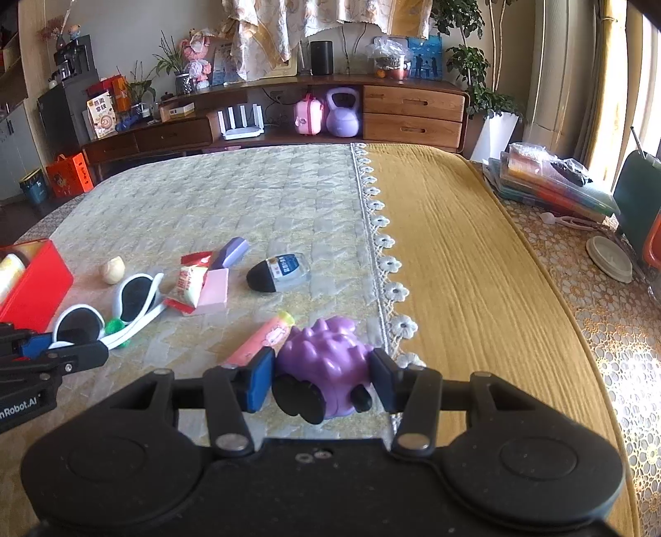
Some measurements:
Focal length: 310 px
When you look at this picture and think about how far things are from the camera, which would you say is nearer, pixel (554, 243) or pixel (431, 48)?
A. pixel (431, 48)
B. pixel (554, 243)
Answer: B
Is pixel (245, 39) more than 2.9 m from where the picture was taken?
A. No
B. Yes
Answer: A
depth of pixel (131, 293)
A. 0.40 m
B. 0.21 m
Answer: B
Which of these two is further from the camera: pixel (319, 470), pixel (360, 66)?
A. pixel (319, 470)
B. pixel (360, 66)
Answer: B
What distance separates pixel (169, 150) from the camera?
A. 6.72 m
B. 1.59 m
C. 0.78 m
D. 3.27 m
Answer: B
